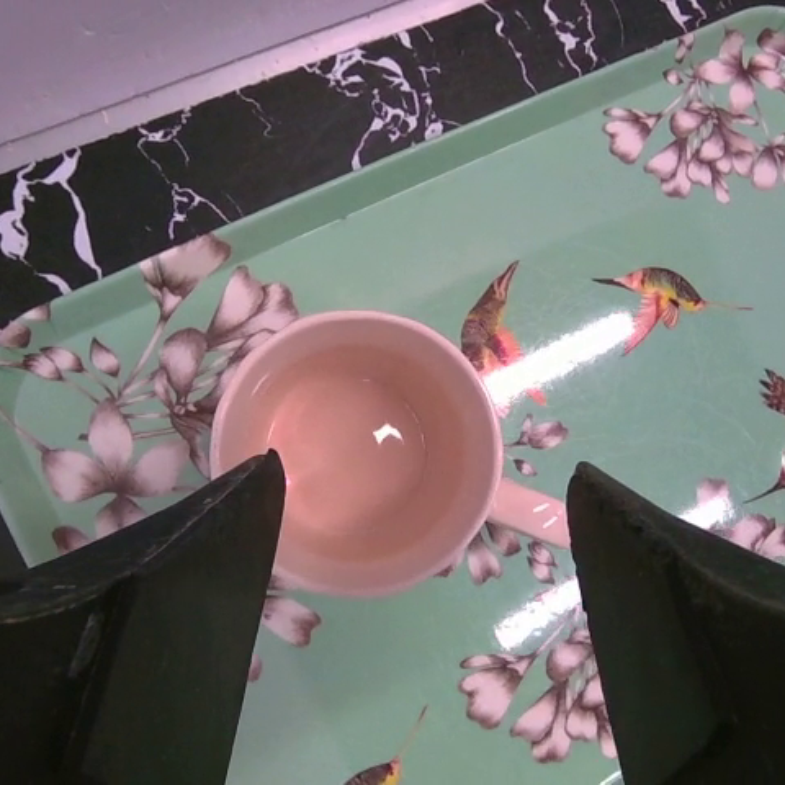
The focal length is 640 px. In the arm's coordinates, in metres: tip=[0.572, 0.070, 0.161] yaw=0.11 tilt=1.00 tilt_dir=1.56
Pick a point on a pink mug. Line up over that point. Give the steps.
Pink mug: at (378, 417)
Spot straight below the gripper: (371, 476)
Error right in the picture ≈ 0.003 m
Error up in the picture ≈ 0.025 m
Picture right, in the arm's axes = (cos(yaw), sin(yaw)) = (cos(0.11), sin(0.11)) = (0.994, 0.110)
Picture up, in the arm's axes = (-sin(yaw), cos(yaw)) = (-0.110, 0.994)
Move = error right · picture right + error up · picture up = 0.003 · (0.994, 0.110) + 0.025 · (-0.110, 0.994) = (0.000, 0.025) m
Target = tip + move = (0.572, 0.070) + (0.000, 0.025) = (0.572, 0.095) m
Distance to move = √(0.000² + 0.025²) = 0.025 m
Lined up to begin with (within 0.02 m)? 0.025 ≥ 0.02, so no
